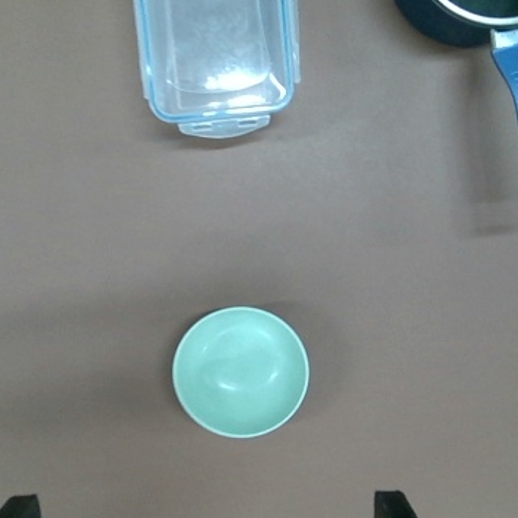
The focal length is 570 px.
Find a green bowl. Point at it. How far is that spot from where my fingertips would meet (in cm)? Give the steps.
Where the fingertips would meet: at (208, 502), depth ~ 16.4 cm
Green bowl: at (240, 359), depth ~ 59.8 cm
Ahead = object depth - fingertip depth = 59.8 - 16.4 = 43.4 cm
Right of the fingertips ~ 0.5 cm
Down from the fingertips ~ 0.6 cm
Total distance = sqrt(ahead**2 + right**2 + down**2) = sqrt(43.4**2 + 0.5**2 + 0.6**2) = 43.4 cm
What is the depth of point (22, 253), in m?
0.586
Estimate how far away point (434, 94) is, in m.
0.553
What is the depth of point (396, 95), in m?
0.554
